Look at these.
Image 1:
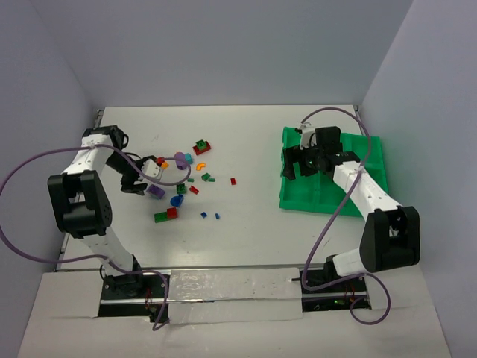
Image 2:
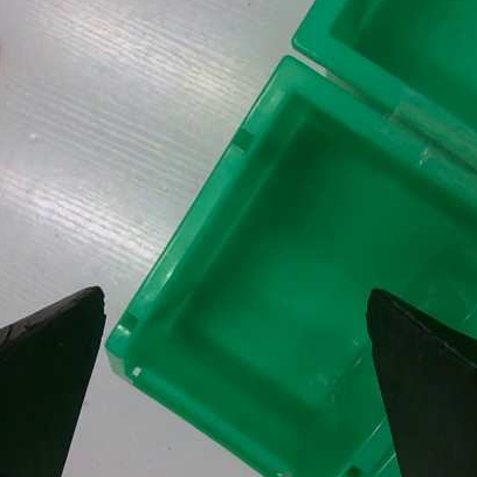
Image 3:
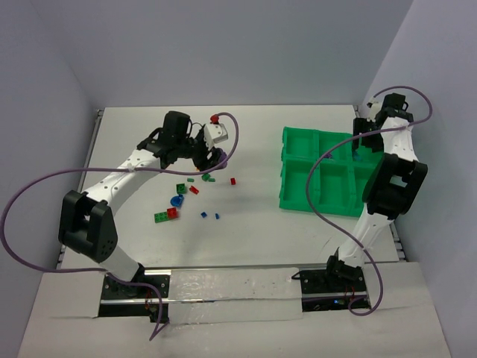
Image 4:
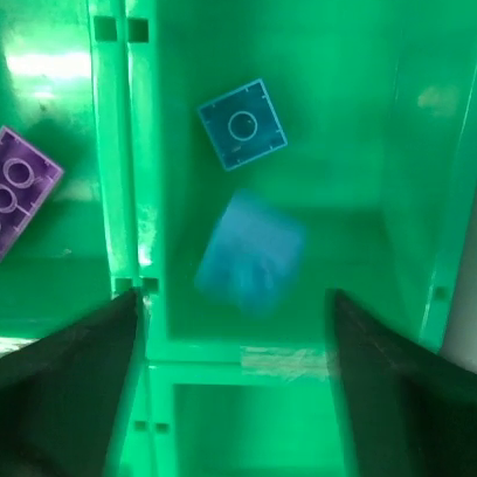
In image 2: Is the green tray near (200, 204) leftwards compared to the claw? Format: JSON {"answer": true}
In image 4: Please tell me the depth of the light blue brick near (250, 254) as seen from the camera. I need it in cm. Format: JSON {"answer_cm": 19.8}
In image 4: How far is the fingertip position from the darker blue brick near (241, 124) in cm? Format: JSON {"answer_cm": 9.4}
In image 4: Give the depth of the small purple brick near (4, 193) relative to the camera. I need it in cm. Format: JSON {"answer_cm": 22.0}
